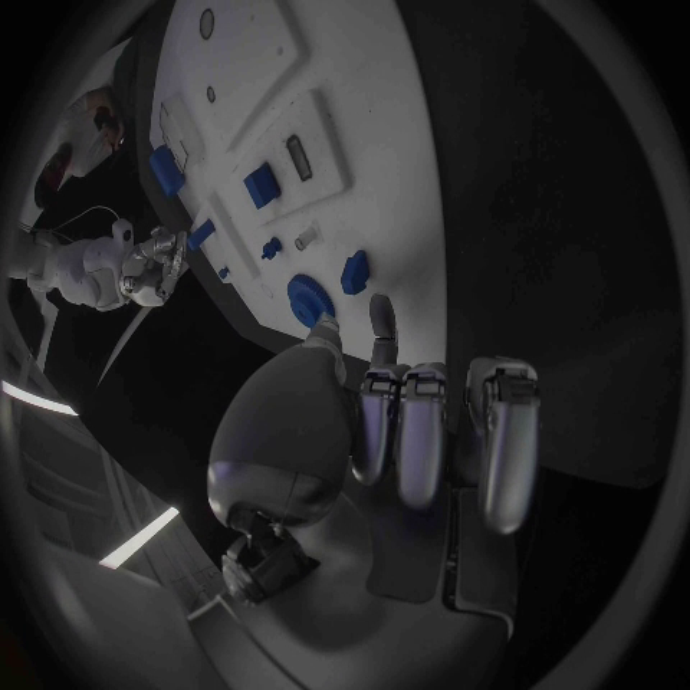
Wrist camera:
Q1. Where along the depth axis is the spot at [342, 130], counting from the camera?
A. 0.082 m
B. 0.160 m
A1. A.

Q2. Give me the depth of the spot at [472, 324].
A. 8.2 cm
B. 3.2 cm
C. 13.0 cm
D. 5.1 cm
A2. C.

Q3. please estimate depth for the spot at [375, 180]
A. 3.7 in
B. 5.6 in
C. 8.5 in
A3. A.

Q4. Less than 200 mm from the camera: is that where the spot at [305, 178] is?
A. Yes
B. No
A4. A.

